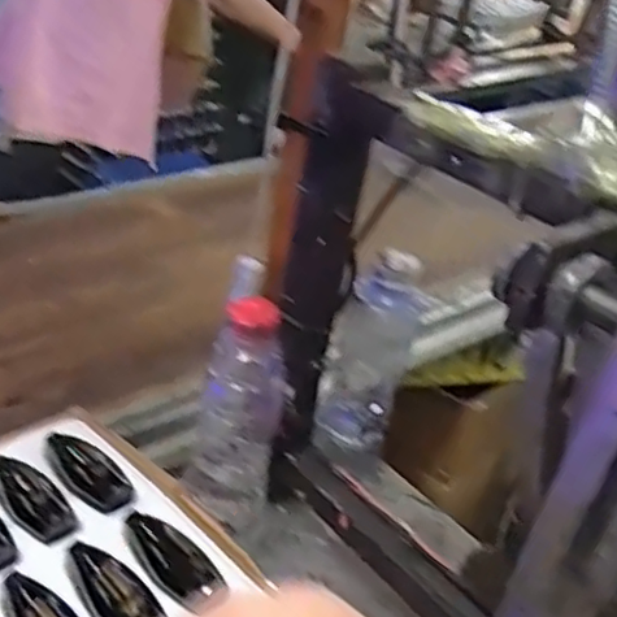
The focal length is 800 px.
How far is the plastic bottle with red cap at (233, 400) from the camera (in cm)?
62.7
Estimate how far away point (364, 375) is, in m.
0.614
